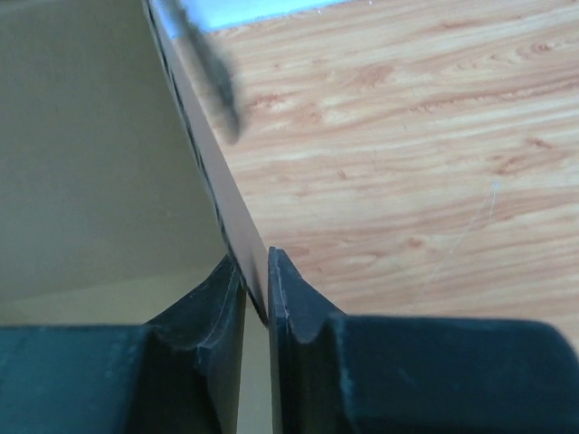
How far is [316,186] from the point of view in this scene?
33.7 cm

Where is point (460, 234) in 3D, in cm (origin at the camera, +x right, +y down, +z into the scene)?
(12.6, 1.3, 29.9)

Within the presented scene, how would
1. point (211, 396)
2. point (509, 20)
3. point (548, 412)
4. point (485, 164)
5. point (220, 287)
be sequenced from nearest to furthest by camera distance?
point (548, 412)
point (211, 396)
point (220, 287)
point (485, 164)
point (509, 20)

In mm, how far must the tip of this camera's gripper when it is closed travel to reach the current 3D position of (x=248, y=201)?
191

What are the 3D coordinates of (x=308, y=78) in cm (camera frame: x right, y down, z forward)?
(1.9, -14.7, 41.1)

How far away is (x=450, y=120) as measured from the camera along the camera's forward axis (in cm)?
35.8

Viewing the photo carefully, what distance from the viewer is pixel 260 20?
481 mm

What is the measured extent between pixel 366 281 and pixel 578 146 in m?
0.21

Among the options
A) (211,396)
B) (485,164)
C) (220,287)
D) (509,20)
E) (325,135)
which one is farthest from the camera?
(509,20)

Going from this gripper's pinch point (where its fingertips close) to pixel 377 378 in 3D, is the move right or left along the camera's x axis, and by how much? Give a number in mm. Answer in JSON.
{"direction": "right", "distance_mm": 26}

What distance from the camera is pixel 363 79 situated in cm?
40.0

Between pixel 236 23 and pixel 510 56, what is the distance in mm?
309

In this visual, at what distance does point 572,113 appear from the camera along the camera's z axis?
0.35 meters

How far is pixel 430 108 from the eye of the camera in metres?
0.37

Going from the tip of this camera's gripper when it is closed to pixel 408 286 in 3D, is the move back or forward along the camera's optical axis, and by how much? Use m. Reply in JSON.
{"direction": "forward", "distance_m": 0.134}

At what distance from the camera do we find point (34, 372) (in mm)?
30

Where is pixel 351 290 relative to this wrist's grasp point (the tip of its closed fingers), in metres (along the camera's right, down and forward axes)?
(0.063, 0.036, 0.136)

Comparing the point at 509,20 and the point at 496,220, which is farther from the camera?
the point at 509,20

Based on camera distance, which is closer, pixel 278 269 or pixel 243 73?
pixel 278 269

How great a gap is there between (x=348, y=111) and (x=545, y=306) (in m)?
0.22

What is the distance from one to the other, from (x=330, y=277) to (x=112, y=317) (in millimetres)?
169

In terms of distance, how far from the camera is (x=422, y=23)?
1.431 feet

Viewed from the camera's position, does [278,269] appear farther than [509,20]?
No

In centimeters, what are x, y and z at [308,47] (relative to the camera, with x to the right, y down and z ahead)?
(2.0, -19.1, 43.9)

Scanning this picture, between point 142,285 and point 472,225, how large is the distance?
25.4 centimetres

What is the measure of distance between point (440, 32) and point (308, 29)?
5.67 inches

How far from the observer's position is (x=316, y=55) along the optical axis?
42.9cm
